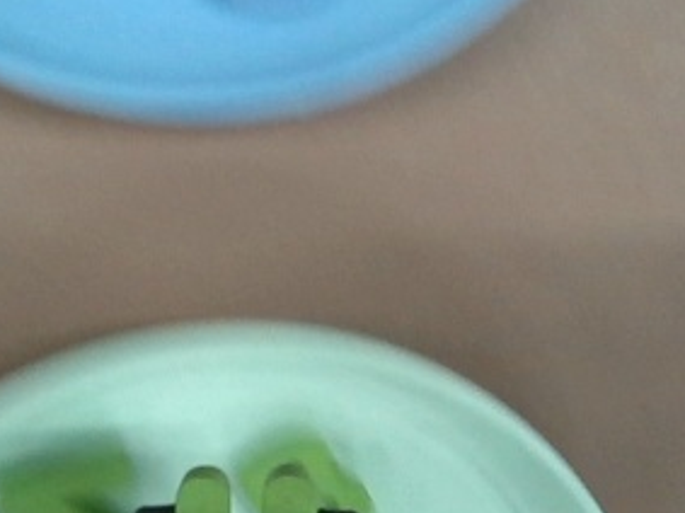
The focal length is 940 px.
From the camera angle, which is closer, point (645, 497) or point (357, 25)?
point (357, 25)

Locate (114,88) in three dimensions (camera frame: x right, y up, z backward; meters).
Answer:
(-0.047, 0.034, -0.190)

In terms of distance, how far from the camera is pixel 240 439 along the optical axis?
8.49 inches

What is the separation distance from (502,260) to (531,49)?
0.051m

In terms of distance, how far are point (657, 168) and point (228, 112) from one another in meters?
0.108

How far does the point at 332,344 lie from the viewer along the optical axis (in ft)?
0.685

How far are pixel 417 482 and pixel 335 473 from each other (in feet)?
0.066

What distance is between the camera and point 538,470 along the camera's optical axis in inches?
8.38

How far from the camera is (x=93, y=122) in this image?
207mm

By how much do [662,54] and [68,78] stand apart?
0.140 metres

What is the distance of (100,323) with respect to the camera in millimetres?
214

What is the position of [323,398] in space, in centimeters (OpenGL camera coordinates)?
(-0.5, -3.2, -21.5)

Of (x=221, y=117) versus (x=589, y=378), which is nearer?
(x=221, y=117)

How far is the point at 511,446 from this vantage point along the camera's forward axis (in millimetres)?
213

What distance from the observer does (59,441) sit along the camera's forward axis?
205 millimetres

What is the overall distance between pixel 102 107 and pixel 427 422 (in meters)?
0.101

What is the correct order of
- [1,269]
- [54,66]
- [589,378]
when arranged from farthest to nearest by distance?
[589,378] > [1,269] > [54,66]

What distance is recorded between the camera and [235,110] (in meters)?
0.194

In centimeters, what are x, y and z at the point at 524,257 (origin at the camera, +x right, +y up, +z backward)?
(4.4, 0.0, -22.9)

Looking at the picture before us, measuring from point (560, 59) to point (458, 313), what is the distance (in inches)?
2.57

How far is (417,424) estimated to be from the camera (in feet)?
0.719

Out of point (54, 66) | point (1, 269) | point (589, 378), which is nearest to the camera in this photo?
point (54, 66)
